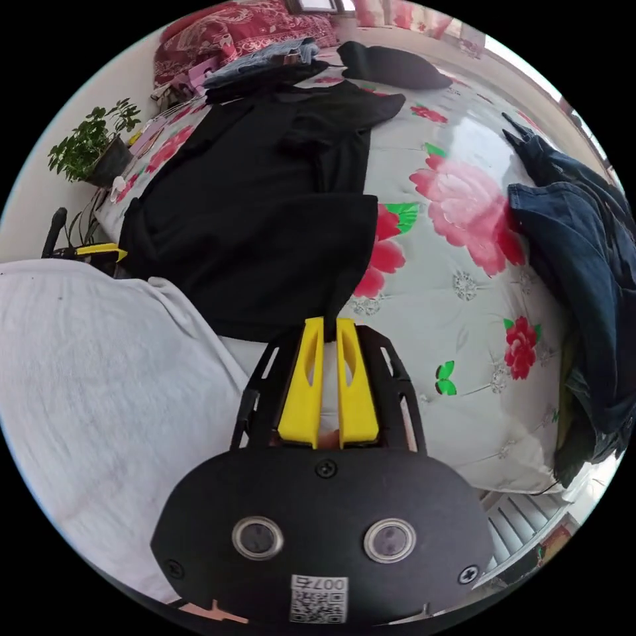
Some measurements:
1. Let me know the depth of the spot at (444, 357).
202 millimetres
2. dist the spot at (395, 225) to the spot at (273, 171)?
221 millimetres
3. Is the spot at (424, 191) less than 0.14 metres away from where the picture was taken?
no
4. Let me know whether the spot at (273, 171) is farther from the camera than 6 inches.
yes
